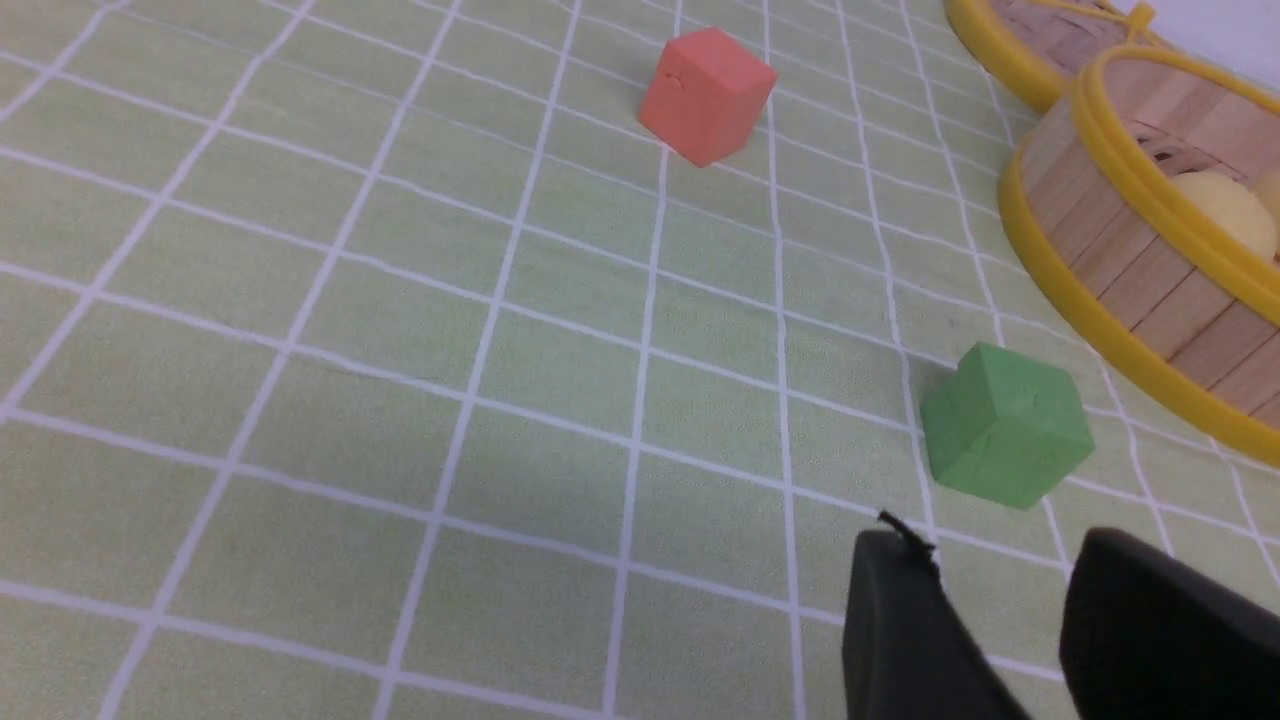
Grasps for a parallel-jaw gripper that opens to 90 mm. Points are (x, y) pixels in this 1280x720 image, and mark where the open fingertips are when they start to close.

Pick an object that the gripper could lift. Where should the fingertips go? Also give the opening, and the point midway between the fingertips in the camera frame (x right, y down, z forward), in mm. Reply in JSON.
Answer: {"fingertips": [[949, 349], [1005, 546]], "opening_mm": 83, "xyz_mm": [109, 22, 299]}

